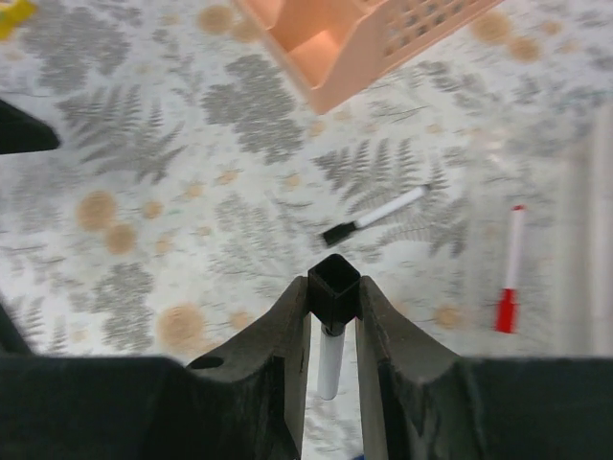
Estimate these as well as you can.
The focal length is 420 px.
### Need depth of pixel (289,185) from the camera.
39 cm

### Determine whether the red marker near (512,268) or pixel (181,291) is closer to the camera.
The red marker near (512,268)

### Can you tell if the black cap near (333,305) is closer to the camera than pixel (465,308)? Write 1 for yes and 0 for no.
1

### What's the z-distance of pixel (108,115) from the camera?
44 cm

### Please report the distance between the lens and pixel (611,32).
38 cm

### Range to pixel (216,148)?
41 cm

